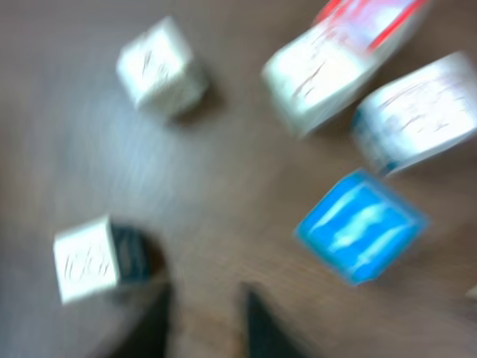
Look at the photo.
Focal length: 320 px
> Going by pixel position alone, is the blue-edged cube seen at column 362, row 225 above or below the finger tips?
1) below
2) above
2
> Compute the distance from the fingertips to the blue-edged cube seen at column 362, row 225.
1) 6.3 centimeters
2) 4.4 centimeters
1
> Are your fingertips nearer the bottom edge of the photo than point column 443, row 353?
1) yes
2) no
2
